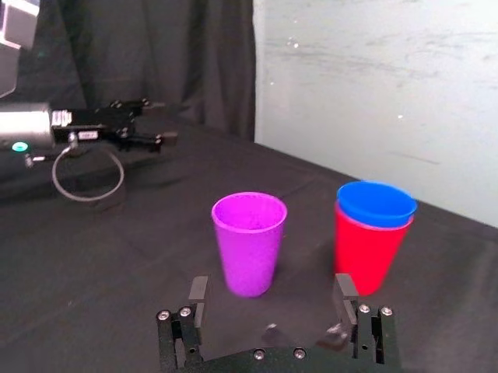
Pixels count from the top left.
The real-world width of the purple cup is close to 2.2in.
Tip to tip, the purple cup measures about 3.7in.
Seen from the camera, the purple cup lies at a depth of 9.5in.
